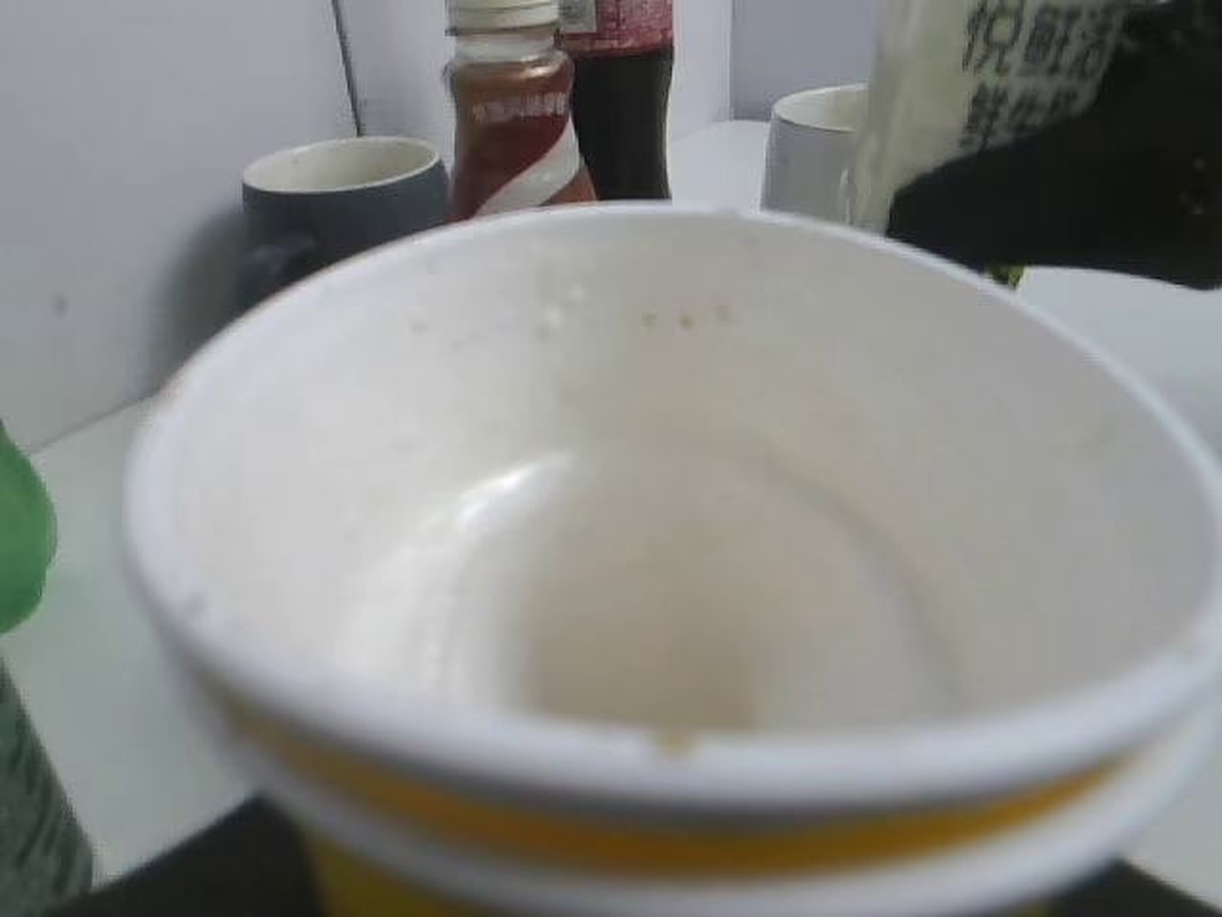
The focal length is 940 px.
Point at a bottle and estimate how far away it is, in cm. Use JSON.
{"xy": [510, 77], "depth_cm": 25.2}
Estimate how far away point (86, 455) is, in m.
0.348
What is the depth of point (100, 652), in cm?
25.4
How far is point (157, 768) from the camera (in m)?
0.218
